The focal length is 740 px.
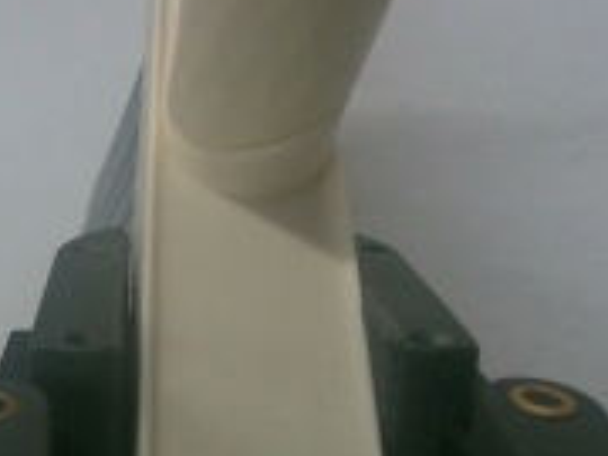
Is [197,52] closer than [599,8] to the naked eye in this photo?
Yes

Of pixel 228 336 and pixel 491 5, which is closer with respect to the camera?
pixel 228 336

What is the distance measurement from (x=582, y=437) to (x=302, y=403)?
2.7 centimetres

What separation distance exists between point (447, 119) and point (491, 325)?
52 mm

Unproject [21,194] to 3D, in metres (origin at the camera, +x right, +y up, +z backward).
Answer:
(-0.086, 0.011, -0.215)

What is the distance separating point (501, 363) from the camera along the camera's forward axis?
0.13 meters

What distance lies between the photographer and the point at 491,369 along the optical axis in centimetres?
12.7

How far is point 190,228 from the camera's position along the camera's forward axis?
3.68 inches

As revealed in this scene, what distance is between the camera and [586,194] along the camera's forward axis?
142 millimetres

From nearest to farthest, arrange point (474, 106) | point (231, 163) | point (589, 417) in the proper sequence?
point (589, 417) → point (231, 163) → point (474, 106)

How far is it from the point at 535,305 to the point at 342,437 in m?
0.06

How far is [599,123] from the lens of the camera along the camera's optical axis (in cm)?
15.0

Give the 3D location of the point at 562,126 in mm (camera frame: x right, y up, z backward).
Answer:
(48, 19, -153)

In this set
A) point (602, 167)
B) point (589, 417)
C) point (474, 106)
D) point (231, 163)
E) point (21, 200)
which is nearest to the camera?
point (589, 417)

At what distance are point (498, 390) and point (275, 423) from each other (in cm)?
2.3

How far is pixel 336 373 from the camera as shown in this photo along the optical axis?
0.276ft

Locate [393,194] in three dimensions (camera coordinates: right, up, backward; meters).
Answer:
(0.018, 0.007, -0.159)

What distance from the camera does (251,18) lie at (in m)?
0.08

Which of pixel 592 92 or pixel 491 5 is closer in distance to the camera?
pixel 592 92

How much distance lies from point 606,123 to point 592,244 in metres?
0.03

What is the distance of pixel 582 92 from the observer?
0.16 metres

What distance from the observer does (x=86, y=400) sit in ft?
0.25
